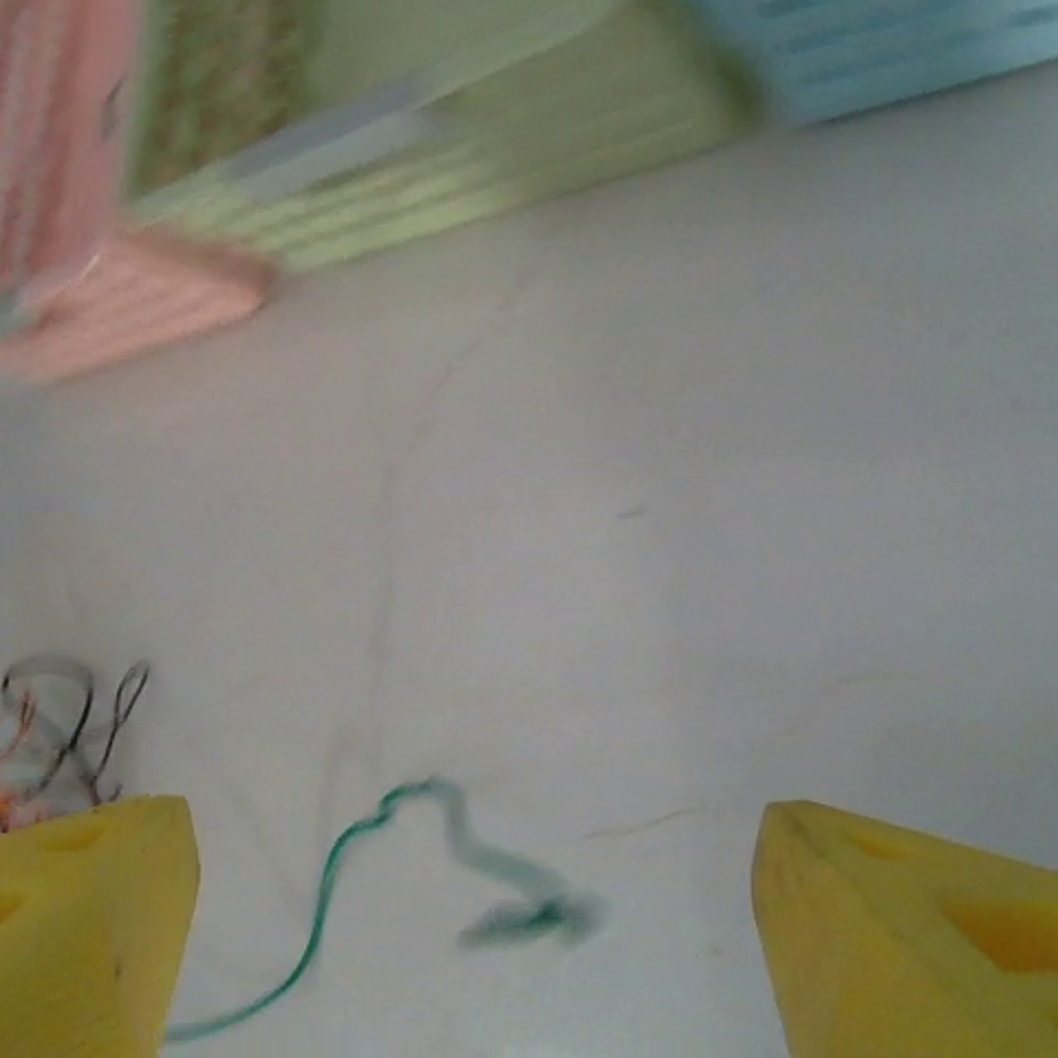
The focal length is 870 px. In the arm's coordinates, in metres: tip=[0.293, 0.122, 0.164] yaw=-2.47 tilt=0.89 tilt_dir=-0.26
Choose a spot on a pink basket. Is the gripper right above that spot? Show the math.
Pink basket: pixel (73, 274)
Spot straight below the gripper: (837, 765)
Offset right in the picture ≈ -0.238 m
Offset up in the picture ≈ 0.174 m
Picture right, in the arm's axes = (cos(yaw), sin(yaw)) = (cos(-2.47), sin(-2.47)) = (-0.783, -0.622)
Picture up, in the arm's axes = (-sin(yaw), cos(yaw)) = (0.622, -0.783)
Move = offset right × picture right + offset up × picture up = -0.238 × (-0.783, -0.622) + 0.174 × (0.622, -0.783) = (0.295, 0.012) m
Target = tip + move = (0.293, 0.122) + (0.295, 0.012) = (0.588, 0.134) m
Distance to move = √(0.295² + 0.012²) = 0.295 m
Lined up (within 0.02 m)? 0.295 ≥ 0.02, so no
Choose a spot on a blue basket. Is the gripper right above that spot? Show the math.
Blue basket: pixel (832, 56)
Spot straight below the gripper: (837, 765)
Offset right in the picture ≈ 0.022 m
Offset up in the picture ≈ 0.169 m
Picture right, in the arm's axes = (cos(yaw), sin(yaw)) = (cos(-2.47), sin(-2.47)) = (-0.783, -0.622)
Picture up, in the arm's axes = (-sin(yaw), cos(yaw)) = (0.622, -0.783)
Move = offset right × picture right + offset up × picture up = 0.022 × (-0.783, -0.622) + 0.169 × (0.622, -0.783) = (0.088, -0.146) m
Target = tip + move = (0.293, 0.122) + (0.088, -0.146) = (0.381, -0.024) m
Distance to move = √(0.088² + (-0.146)²) = 0.170 m
Lined up (within 0.02 m)? 0.170 ≥ 0.02, so no
